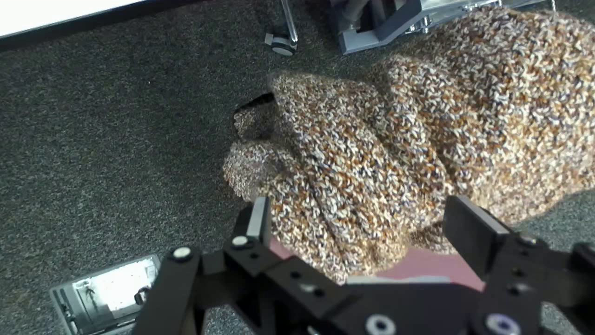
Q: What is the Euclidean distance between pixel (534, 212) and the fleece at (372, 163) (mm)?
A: Roughly 161 mm in a straight line.
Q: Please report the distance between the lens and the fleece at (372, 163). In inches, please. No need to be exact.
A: 8 in or so.
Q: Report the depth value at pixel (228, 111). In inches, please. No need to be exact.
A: 38 in.
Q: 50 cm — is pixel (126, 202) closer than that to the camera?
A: No.
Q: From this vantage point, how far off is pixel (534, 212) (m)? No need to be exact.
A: Roughly 0.26 m.
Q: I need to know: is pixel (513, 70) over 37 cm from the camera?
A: No.
